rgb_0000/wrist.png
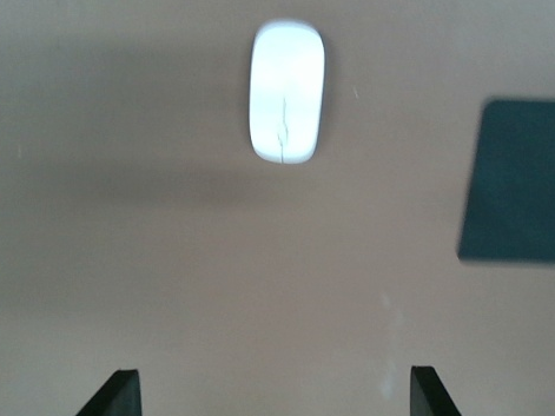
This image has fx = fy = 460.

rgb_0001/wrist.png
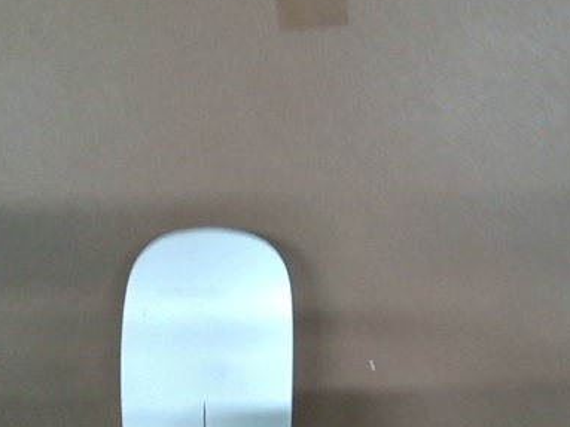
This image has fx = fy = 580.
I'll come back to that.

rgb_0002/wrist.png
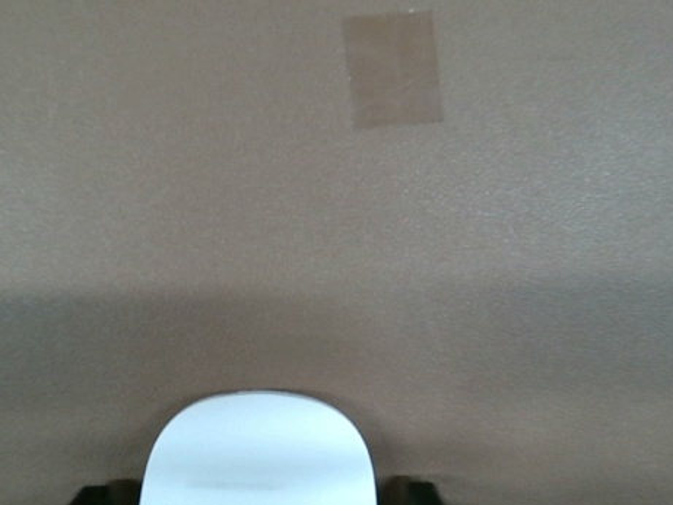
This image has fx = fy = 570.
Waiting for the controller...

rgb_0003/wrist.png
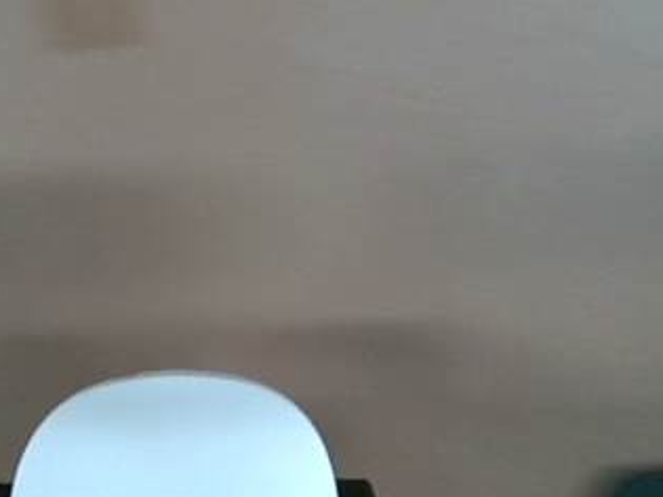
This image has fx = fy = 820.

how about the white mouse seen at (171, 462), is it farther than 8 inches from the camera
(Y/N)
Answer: N
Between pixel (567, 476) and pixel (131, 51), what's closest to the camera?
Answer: pixel (131, 51)
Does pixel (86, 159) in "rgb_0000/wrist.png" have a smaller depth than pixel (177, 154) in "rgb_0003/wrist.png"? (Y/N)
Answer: N
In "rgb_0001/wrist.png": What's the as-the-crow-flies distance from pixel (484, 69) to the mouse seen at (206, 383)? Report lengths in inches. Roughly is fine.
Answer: 6 inches
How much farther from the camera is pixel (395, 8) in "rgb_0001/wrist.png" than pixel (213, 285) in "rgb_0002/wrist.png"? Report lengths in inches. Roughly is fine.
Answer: 2 inches
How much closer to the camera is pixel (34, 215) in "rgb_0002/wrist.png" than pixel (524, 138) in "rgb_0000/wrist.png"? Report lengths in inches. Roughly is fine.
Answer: 10 inches
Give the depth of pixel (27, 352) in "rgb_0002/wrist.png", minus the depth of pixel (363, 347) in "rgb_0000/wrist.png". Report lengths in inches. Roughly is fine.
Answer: -14 inches
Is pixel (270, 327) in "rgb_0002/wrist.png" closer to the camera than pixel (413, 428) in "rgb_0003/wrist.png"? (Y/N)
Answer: Y
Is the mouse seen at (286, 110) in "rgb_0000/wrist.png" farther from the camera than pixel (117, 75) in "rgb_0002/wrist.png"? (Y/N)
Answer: Y
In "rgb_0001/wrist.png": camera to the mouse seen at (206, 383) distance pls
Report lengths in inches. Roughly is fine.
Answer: 8 inches
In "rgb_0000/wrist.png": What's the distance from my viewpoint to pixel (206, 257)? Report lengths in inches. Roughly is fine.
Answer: 18 inches
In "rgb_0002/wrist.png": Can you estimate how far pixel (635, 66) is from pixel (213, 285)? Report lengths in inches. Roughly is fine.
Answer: 5 inches
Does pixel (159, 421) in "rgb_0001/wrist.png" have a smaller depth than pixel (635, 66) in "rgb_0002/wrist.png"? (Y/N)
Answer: N
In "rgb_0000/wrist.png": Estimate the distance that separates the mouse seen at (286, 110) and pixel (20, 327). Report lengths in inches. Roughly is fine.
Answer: 15 inches
